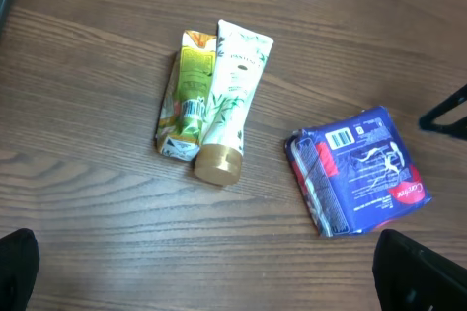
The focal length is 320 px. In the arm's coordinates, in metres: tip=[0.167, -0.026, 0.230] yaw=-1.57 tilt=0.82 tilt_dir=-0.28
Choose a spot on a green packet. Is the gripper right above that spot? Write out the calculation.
Green packet: at (183, 113)
Going straight down, the gripper lands at: (127, 242)
Gap right in the image ~ 0.038 m
Gap up in the image ~ 0.119 m
Image right, in the arm's axes = (cos(yaw), sin(yaw)) = (cos(-1.57), sin(-1.57)) = (0.001, -1.000)
Image up, in the arm's axes = (-sin(yaw), cos(yaw)) = (1.000, 0.001)
Move = gap right * image right + gap up * image up = 0.038 * (0.001, -1.000) + 0.119 * (1.000, 0.001) = (0.119, -0.038) m
Goal = tip + move = (0.167, -0.026) + (0.119, -0.038) = (0.286, -0.064) m
Length of the move = sqrt(0.119**2 + (-0.038)**2) = 0.125 m
Lined up (within 0.02 m)? 0.125 >= 0.02, so no
